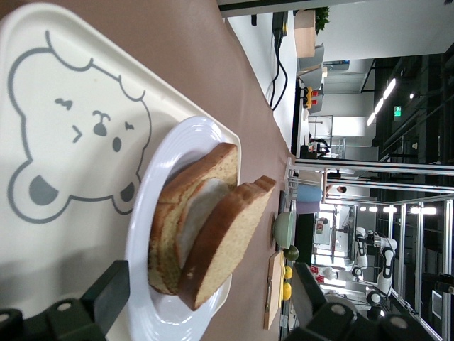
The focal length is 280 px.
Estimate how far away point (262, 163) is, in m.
0.708
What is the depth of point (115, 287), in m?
0.132
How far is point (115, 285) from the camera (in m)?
0.131
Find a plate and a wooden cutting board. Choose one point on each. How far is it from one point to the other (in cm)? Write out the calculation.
Plate: at (158, 316), depth ≈ 21.5 cm
Wooden cutting board: at (274, 266), depth ≈ 96.5 cm
Offset in the image plane ≈ 30.3 cm
Depth offset = 96.5 - 21.5 = 75.0 cm
Distance = √(offset in the image plane² + depth offset²) = √(30.3² + 75.0²) = 80.9 cm
